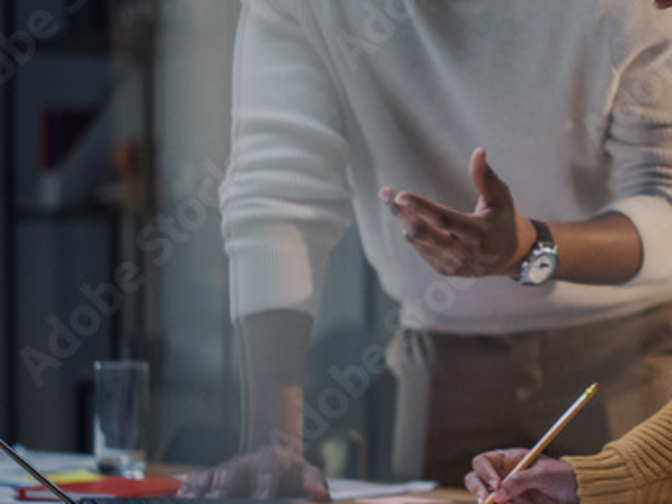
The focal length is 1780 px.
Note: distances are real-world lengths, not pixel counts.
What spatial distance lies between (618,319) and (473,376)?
0.22m

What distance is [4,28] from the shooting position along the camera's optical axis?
10.4ft

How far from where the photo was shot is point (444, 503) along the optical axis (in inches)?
75.1

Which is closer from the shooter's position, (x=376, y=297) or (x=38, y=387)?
(x=376, y=297)

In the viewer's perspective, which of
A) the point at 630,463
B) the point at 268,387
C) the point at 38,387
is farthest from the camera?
the point at 38,387

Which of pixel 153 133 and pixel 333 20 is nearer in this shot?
pixel 333 20

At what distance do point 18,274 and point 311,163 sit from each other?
84 cm

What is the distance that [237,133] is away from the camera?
260 centimetres

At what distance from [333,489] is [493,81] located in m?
0.66

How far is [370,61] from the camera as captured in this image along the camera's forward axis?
2.49 m

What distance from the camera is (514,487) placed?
5.48 ft

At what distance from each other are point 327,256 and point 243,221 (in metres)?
0.13

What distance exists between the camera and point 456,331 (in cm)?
249

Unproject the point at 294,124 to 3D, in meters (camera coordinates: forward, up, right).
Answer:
(2.52, 0.18, -0.06)

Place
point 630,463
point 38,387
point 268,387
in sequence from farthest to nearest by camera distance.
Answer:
point 38,387 → point 268,387 → point 630,463

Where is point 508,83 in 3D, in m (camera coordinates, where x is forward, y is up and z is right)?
(2.45, 0.23, 0.24)

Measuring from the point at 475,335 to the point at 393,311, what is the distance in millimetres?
152

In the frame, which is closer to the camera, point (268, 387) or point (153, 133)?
point (268, 387)

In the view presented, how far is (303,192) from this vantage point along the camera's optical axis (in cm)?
251

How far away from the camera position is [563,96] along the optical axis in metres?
2.44

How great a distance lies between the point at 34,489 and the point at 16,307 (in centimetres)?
111

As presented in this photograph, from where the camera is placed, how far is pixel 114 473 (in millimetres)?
2230

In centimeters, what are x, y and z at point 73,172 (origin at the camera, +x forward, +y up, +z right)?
(326, 14, -46)
